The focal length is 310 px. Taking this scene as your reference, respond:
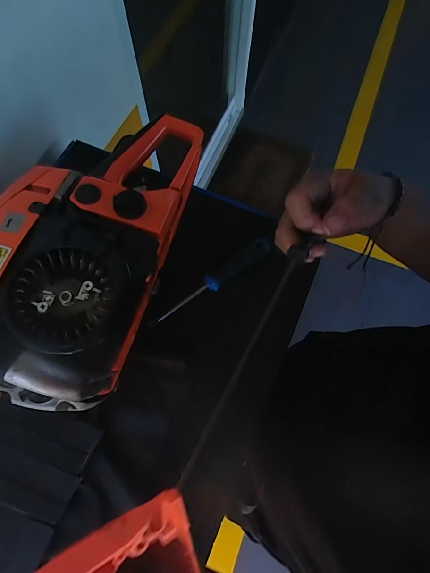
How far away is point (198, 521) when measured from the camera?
0.34 metres

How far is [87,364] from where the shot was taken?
289 millimetres

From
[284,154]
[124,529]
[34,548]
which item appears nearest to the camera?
[124,529]

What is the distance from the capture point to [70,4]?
51.1 cm

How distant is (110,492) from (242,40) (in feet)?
7.55

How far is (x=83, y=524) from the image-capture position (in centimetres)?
34.5

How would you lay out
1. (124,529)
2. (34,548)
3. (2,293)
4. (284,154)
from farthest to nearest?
(284,154) > (34,548) > (2,293) > (124,529)

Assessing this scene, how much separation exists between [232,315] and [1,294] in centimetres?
27.4

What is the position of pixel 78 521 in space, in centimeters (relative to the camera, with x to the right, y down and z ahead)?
(-15.1, 25.9, 34.5)

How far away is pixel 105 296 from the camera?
0.993 feet

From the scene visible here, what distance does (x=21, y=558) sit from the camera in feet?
1.07

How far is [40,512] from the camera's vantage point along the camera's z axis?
34.2 centimetres

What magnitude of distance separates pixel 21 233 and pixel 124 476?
29.4 cm

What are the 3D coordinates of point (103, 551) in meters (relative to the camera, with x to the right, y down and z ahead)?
(-0.052, 0.123, 0.146)

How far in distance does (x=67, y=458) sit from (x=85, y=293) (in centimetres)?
20.2

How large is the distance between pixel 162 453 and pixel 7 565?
0.18m

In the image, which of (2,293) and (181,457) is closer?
(2,293)

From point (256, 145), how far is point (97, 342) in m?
1.50

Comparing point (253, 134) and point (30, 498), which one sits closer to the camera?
point (30, 498)

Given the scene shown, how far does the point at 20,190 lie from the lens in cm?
33.9

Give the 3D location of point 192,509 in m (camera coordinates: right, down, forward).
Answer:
(-0.025, 0.247, 0.348)

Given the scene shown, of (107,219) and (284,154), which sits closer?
(107,219)

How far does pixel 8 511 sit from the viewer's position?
341 mm
